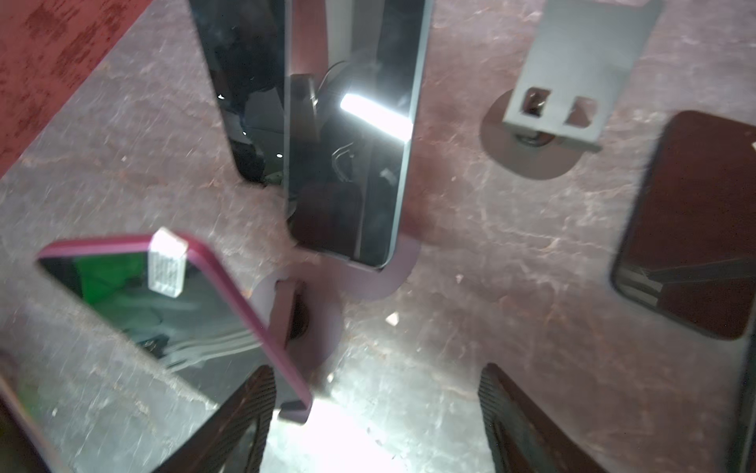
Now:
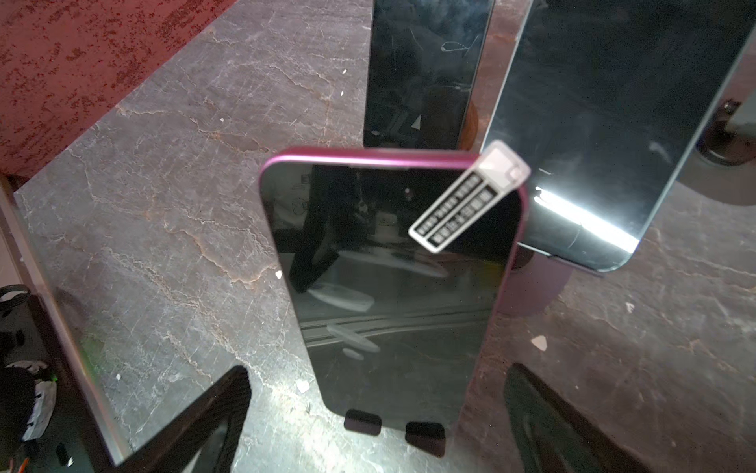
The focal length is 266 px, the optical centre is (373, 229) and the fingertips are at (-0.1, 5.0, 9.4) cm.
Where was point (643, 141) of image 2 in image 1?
[377, 169]
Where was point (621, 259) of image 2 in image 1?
[387, 256]
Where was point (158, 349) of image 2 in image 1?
[86, 382]
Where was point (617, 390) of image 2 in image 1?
[447, 346]
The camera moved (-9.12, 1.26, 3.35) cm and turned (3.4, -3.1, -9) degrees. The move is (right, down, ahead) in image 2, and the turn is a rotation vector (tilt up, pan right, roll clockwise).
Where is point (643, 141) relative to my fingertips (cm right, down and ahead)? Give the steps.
Match in image 1: (377, 169)
Lens distortion: small
With the camera's turn undone = (377, 169) rotated by (-3.4, 3.1, 9) degrees = (399, 188)
Disparity in x = 399 - 643 = -244 px
Pixels from centre = 399 - 373 = 26 px
Depth = (focal length * move right - pixels from centre * move ahead) / disparity = (266 * (-9.12) - 26 * 3.35) / (-244) = (-2425.92 - 87.1) / (-244) = -2513.02 / (-244) = 10.3 cm
Right of the camera: about 10.5 cm
Down from the camera: about -3.2 cm
Offset = (right, down, depth) - fingertips = (10.5, -3.2, 10.3) - (-0.1, 5.0, 9.4) = (10.6, -8.2, 0.9) cm
Between the fingers? no
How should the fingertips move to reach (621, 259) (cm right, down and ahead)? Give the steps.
Match in image 1: (387, 256)
Lens distortion: small
With the camera's turn undone = (387, 256) rotated by (-3.4, 3.1, 9) degrees = (396, 275)
Disparity in x = 396 - 621 = -225 px
Pixels from centre = 396 - 373 = 23 px
Depth = (focal length * move right - pixels from centre * move ahead) / disparity = (266 * (-9.12) - 23 * 3.35) / (-225) = (-2425.92 - 77.05) / (-225) = -2502.97 / (-225) = 11.1 cm
Right of the camera = (x - centre x) * depth / focal length = (621 - 373) * 11.1 / 266 = 10.3 cm
Down from the camera = (y - centre y) * depth / focal length = (259 - 229) * 11.1 / 266 = 1.3 cm
Offset = (right, down, depth) - fingertips = (10.3, 1.3, 11.1) - (-0.1, 5.0, 9.4) = (10.4, -3.7, 1.7) cm
Between the fingers? no
